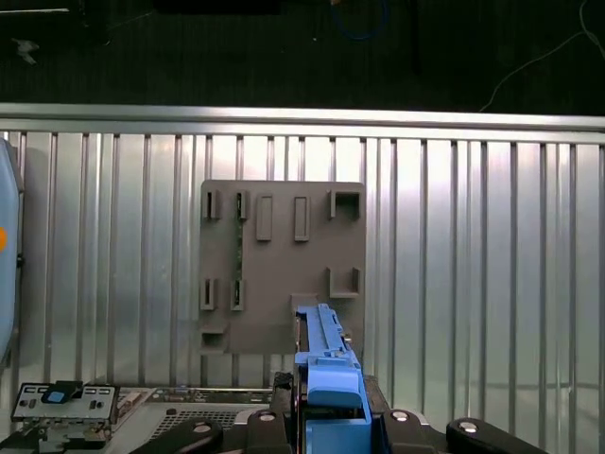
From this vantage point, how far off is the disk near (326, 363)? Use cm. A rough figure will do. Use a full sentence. In this image, the depth of the disk near (326, 363) is roughly 14 cm.
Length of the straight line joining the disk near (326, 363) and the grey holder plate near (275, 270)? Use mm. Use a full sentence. A string stretched from the disk near (326, 363) to the grey holder plate near (275, 270) would measure 329 mm.
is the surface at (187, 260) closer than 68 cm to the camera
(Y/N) Y
